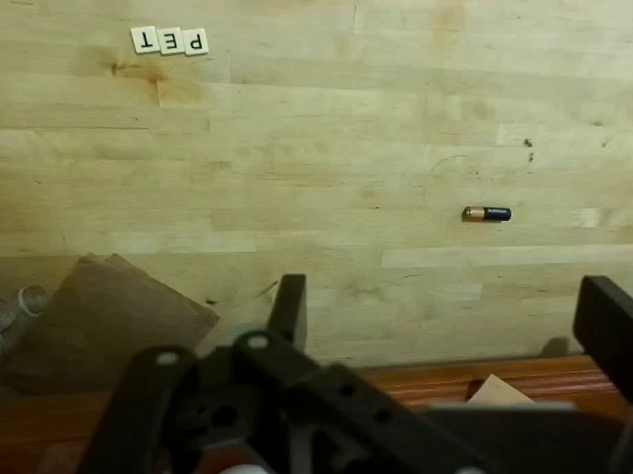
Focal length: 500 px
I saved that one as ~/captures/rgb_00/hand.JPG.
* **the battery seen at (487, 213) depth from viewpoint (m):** 0.53
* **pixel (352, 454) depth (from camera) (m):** 0.08
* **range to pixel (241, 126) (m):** 0.46
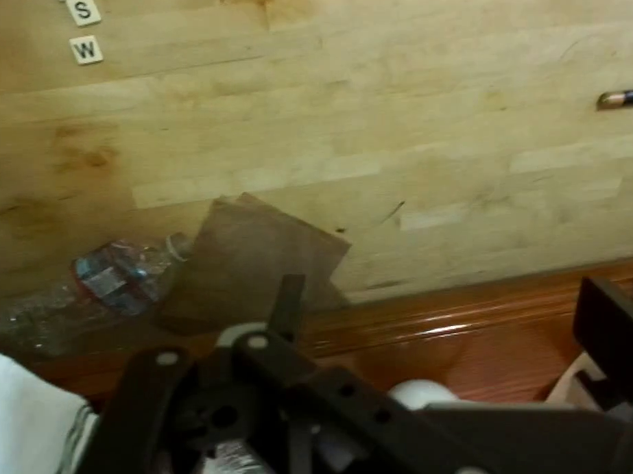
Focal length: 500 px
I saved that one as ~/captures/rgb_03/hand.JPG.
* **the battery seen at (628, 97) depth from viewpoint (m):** 0.47
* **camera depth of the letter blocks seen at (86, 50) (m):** 0.41
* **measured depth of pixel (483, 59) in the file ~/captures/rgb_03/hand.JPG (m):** 0.44
